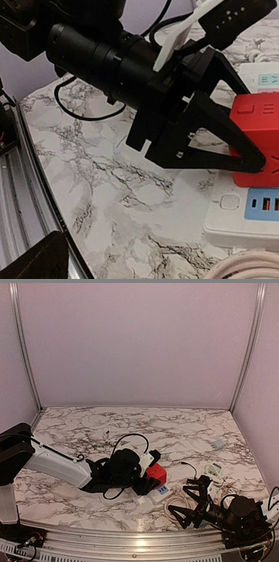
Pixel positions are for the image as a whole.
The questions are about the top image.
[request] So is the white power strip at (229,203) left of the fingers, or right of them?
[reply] right
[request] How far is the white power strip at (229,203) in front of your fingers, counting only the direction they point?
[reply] roughly 91 millimetres
